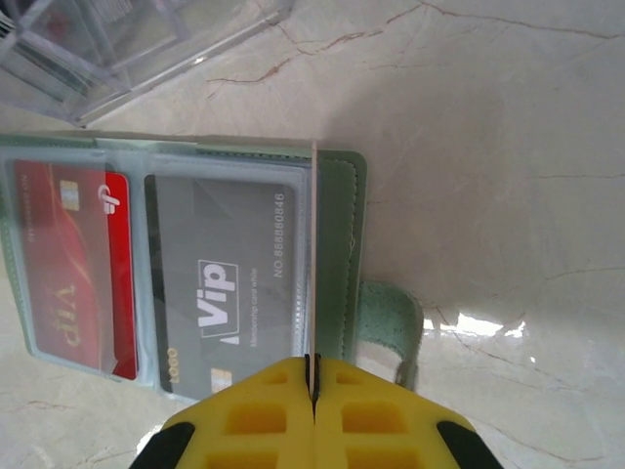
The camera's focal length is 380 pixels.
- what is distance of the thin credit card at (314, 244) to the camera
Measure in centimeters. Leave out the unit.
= 11.4
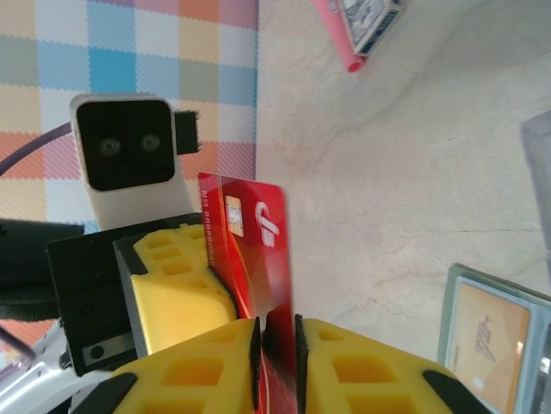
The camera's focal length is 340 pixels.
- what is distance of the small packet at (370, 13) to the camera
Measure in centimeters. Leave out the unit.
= 35.8
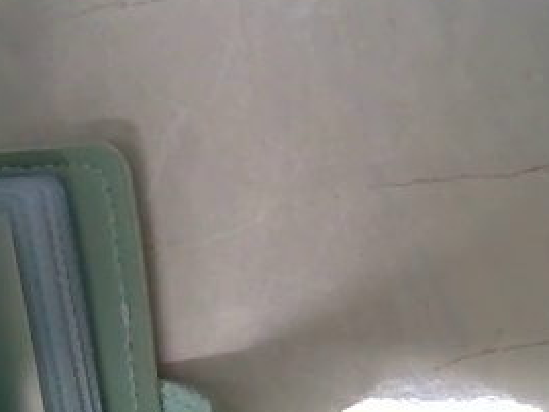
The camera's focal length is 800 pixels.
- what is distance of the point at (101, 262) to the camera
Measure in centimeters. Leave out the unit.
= 12.9
